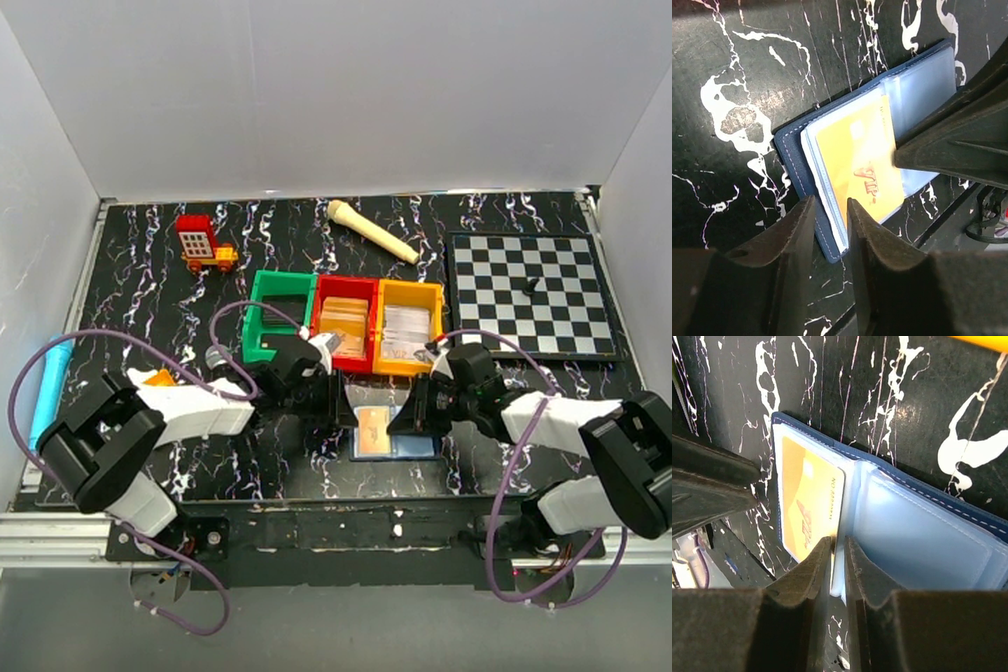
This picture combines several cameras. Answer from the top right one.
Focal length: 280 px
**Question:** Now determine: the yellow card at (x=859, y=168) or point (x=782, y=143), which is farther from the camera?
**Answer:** The yellow card at (x=859, y=168).

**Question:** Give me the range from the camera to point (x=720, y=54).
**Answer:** 11.4 cm.

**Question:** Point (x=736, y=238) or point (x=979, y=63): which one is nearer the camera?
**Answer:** Point (x=736, y=238).

